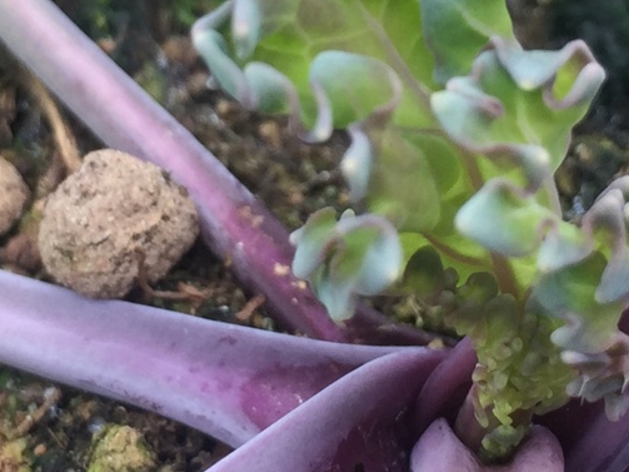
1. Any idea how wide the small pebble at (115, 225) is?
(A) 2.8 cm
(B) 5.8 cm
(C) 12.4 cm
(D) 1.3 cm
(D)
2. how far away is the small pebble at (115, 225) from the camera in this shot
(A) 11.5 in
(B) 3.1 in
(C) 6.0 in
(C)
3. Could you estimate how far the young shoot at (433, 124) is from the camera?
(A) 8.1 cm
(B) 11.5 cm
(B)
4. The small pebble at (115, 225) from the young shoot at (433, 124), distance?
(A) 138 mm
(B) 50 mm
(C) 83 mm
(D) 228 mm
(B)
